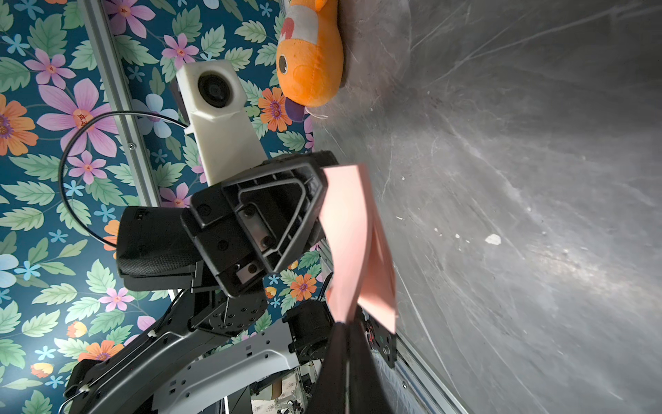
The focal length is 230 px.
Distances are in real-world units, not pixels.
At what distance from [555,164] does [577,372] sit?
12.9 cm

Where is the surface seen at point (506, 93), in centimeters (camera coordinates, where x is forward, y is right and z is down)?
(16.0, 11.3, -7.0)

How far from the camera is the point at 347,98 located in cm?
37.6

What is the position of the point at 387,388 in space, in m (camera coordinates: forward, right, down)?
(0.446, 0.087, 0.334)

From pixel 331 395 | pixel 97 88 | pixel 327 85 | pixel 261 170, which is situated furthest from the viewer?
pixel 97 88

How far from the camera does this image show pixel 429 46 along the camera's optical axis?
212 millimetres

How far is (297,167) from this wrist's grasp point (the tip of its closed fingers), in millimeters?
73

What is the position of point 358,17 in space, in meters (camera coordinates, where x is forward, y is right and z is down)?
(0.308, 0.022, -0.228)

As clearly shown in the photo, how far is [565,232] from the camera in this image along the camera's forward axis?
144 mm

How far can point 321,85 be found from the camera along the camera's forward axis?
33.2cm

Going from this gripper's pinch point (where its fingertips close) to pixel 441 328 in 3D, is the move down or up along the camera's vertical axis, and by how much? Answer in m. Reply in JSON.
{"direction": "down", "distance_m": 0.086}

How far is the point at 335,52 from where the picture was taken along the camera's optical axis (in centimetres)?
33.2

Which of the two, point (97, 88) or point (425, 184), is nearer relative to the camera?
point (425, 184)

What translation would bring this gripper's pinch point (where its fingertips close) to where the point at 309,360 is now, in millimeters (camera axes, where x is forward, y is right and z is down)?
(282, -52, 190)

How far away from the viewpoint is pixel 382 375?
0.452 m

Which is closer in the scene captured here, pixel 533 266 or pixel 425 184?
pixel 533 266

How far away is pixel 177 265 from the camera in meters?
0.190

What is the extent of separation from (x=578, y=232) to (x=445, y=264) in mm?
119

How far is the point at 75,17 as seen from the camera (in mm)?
430

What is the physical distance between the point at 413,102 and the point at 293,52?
181mm

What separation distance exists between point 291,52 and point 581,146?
0.315 metres

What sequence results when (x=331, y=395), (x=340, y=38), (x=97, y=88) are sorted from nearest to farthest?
1. (x=331, y=395)
2. (x=340, y=38)
3. (x=97, y=88)

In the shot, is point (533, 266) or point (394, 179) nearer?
point (533, 266)

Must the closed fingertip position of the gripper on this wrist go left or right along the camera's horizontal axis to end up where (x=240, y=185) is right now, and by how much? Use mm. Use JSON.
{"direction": "left", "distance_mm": 64}

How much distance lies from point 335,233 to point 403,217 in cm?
20.9

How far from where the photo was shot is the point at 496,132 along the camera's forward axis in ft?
0.561

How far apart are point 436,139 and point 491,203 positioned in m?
0.075
